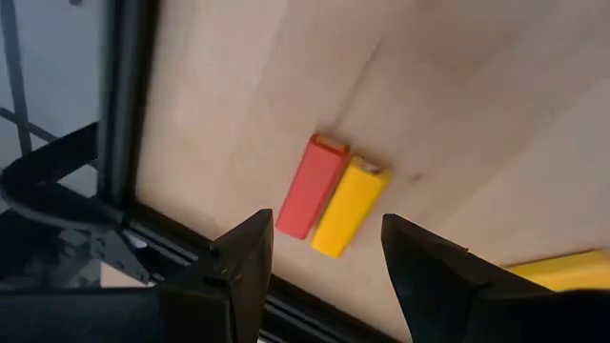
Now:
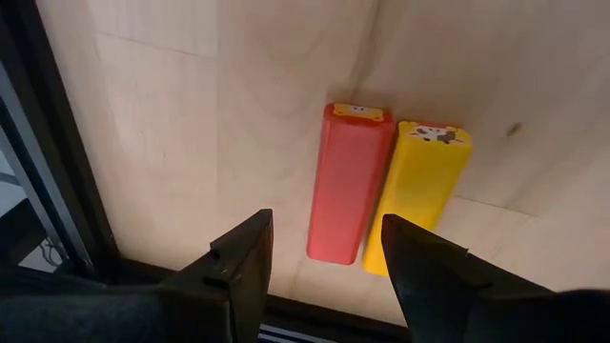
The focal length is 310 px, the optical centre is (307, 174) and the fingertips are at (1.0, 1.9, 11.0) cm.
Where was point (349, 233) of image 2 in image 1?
[306, 218]
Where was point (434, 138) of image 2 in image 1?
[369, 170]
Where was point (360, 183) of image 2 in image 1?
[320, 187]
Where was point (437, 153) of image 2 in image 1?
[368, 179]
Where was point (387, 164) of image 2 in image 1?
[339, 179]
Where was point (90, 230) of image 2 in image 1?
[128, 163]
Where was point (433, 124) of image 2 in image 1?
[372, 161]
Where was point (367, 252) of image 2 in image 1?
[315, 233]
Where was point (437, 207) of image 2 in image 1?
[362, 213]
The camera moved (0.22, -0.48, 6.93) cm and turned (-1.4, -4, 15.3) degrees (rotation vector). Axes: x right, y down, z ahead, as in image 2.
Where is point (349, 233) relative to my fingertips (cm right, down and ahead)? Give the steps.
Match in image 1: (306, 218)
Lens distortion: small
Corrected for the turn = (306, 218) rotated by (1.4, 4, -15.3) degrees = (338, 206)
Shift in y = 206 - 233 = -27 px
Pixels from centre = 206 - 174 = 32 px
Depth = (focal length * move down - pixels from centre * move ahead) / shift = (310 * (-0.48) - 32 * 6.93) / (-27) = (-148.8 - 221.76) / (-27) = -370.56 / (-27) = 13.7 cm
Right of the camera = (x - centre x) * depth / focal length = (349 - 307) * 13.7 / 310 = 1.9 cm
Down from the camera = (y - centre y) * depth / focal length = (233 - 174) * 13.7 / 310 = 2.6 cm
From the fingertips = (right, down, depth) - fingertips = (1.9, 2.6, 13.7) - (1.0, 1.9, 11.0) = (0.9, 0.7, 2.7) cm
Between the fingers? no
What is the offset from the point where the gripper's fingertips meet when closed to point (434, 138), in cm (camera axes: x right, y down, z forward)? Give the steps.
Match in image 1: (369, 170)
Lens distortion: small
Corrected for the turn = (369, 170) rotated by (1.4, 4, -15.3) degrees = (387, 143)
Shift in x = 387 - 434 = -47 px
Pixels from centre = 387 - 307 = 80 px
Depth = (focal length * move right - pixels from centre * move ahead) / shift = (310 * 0.22 - 80 * 6.93) / (-47) = (68.2 - 554.4) / (-47) = -486.2 / (-47) = 10.3 cm
Right of the camera = (x - centre x) * depth / focal length = (434 - 307) * 10.3 / 310 = 4.2 cm
Down from the camera = (y - centre y) * depth / focal length = (138 - 174) * 10.3 / 310 = -1.2 cm
From the fingertips = (right, down, depth) - fingertips = (4.2, -1.2, 10.3) - (1.0, 1.9, 11.0) = (3.2, -3.1, -0.7) cm
Between the fingers? no
